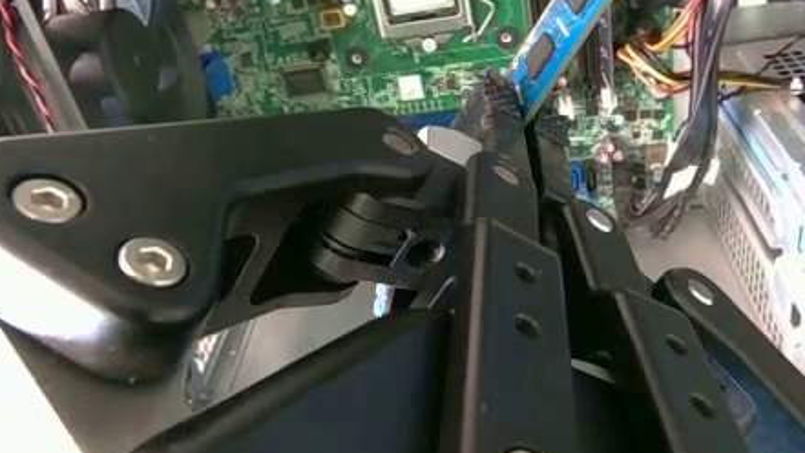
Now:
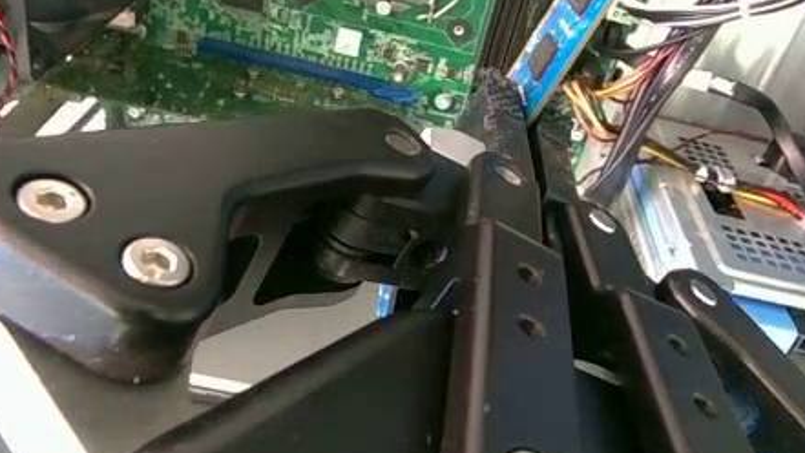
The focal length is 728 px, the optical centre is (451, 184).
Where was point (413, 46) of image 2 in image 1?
[470, 68]
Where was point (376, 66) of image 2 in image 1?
[445, 99]
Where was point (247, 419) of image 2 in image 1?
on the gripper
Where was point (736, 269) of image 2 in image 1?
out of view
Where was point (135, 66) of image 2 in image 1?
hidden
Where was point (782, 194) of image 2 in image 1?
out of view
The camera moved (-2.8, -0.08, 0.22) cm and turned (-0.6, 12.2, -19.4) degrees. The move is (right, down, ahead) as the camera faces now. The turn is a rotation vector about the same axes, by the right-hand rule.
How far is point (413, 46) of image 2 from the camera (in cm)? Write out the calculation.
Match in image 1: (470, 68)
Lens distortion: small
Without the rotation = (470, 68) rotated by (0.6, -12.2, 19.4) degrees = (356, 46)
Parallax in x = 356 - 413 = -57 px
Pixels from centre = 356 - 451 = -95 px
Depth = (focal length * move right - pixels from centre * move ahead) / parallax = (728 * (-2.8) - (-95) * 0.22) / (-57) = (-2038.4 - (-20.9)) / (-57) = -2017.5 / (-57) = 35.4 cm
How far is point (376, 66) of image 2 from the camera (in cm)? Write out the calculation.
Match in image 1: (445, 99)
Lens distortion: small
Without the rotation = (445, 99) rotated by (0.6, -12.2, 19.4) degrees = (321, 66)
Parallax in x = 321 - 376 = -55 px
Pixels from centre = 321 - 451 = -130 px
Depth = (focal length * move right - pixels from centre * move ahead) / parallax = (728 * (-2.8) - (-130) * 0.22) / (-55) = (-2038.4 - (-28.6)) / (-55) = -2009.8 / (-55) = 36.5 cm
